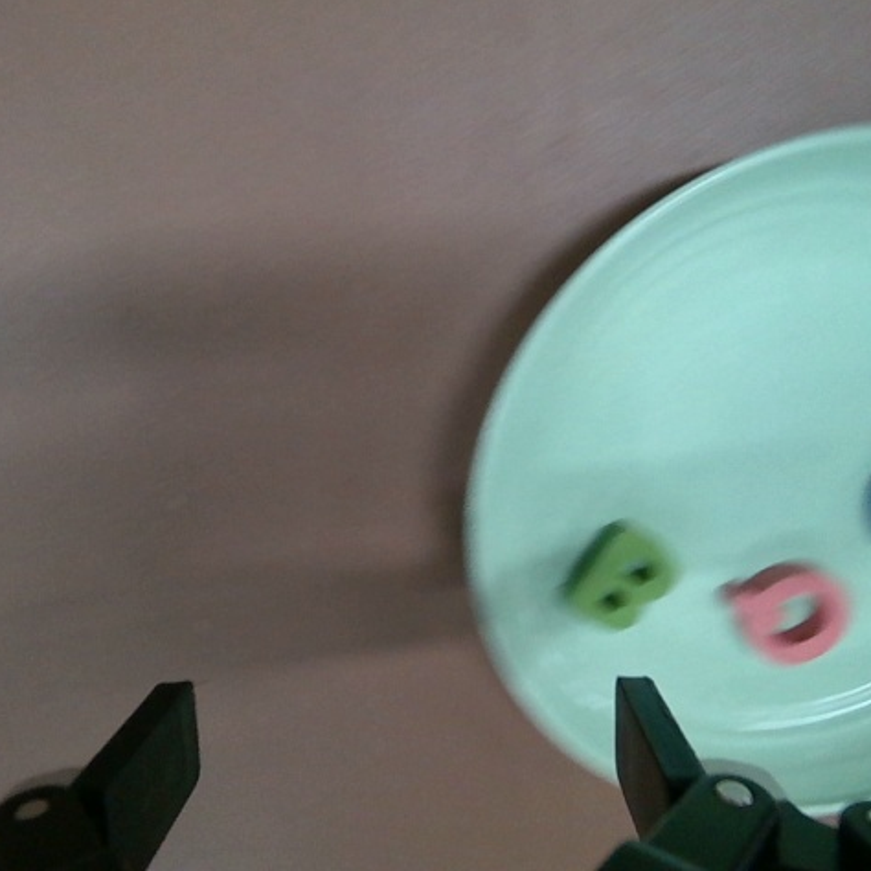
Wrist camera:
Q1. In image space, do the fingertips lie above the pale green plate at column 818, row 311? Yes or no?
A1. no

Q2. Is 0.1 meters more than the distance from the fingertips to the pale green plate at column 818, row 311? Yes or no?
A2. no

